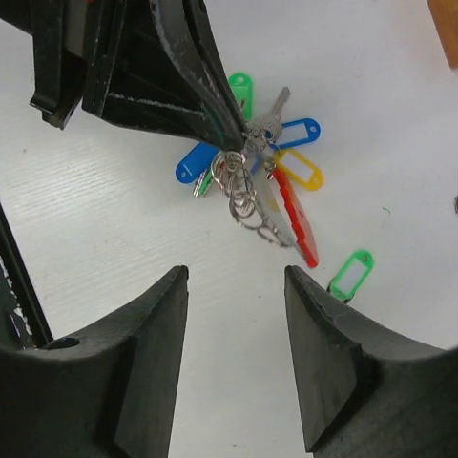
**Gripper needs to go left or right to reach the blue tag seen at column 303, row 131?**
Right.

**Please tell me the depth of the green tag seen at column 239, row 83 as seen from the camera. (in centimeters) Say it as you would aloud.**
Thirty-two centimetres.

**What distance is the blue tag seen at column 303, row 131 from the camera at? (in centimeters) Say it as you would aloud.**
Thirty-two centimetres.

